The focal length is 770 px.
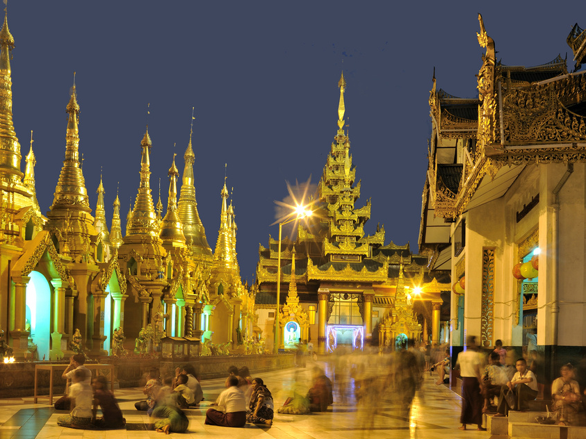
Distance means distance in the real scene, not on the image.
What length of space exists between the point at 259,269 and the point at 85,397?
54.4 m

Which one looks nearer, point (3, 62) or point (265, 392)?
point (265, 392)

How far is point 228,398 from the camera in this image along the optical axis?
12595 mm

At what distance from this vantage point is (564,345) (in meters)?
12.9

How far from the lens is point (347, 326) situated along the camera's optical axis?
6025 centimetres

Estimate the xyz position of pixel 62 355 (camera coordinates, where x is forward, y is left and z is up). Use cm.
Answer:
(2108, 629, -372)

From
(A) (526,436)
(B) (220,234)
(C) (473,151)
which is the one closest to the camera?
(A) (526,436)

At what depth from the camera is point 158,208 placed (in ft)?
118

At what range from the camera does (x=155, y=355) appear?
2342 centimetres

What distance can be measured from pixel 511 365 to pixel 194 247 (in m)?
29.9

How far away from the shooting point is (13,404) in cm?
1473

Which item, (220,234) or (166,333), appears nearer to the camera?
(166,333)

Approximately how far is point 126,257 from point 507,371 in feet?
60.5

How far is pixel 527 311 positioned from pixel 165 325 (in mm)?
14049

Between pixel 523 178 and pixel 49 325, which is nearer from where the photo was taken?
pixel 523 178

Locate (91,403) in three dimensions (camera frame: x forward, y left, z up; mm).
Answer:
(11601, 3034, -2778)

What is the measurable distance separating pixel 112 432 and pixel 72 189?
14.3 meters

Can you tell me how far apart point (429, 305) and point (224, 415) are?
163 ft

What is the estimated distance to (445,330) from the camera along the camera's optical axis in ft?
195

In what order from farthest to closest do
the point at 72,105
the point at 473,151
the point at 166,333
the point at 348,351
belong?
the point at 166,333 → the point at 72,105 → the point at 473,151 → the point at 348,351

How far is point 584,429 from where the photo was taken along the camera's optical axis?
11763 mm

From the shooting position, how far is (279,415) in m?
14.8

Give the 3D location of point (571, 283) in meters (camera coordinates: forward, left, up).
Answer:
(12.95, -4.62, -1.06)
